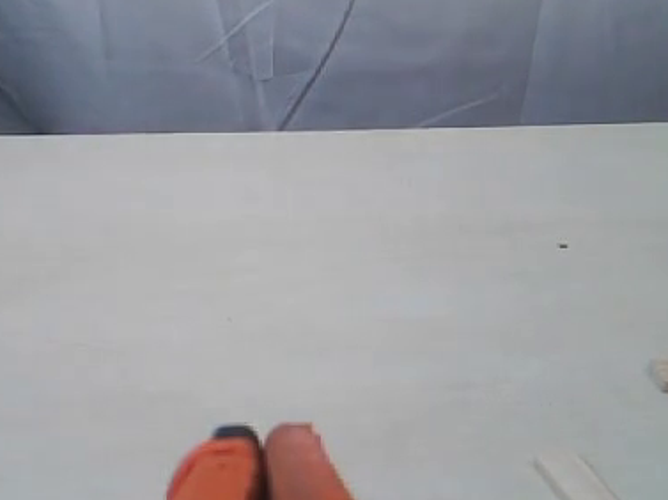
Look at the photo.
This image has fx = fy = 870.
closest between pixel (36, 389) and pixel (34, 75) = pixel (36, 389)
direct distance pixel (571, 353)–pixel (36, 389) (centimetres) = 26.8
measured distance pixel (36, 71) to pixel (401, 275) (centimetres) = 48.1
